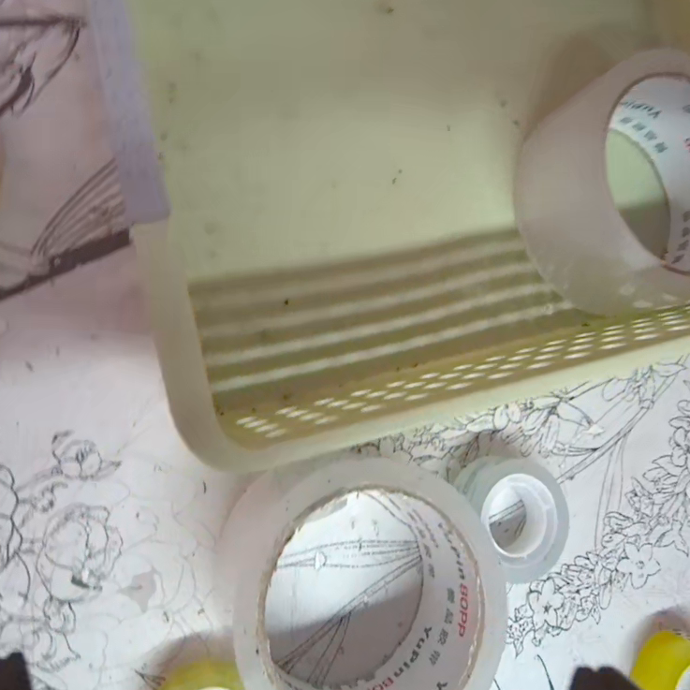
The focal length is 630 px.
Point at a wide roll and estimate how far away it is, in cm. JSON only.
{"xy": [550, 210], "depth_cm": 26.4}
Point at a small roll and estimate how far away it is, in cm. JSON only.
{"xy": [556, 530], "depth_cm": 25.7}
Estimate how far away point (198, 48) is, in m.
0.25
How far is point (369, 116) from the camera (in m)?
0.27
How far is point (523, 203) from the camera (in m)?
0.28
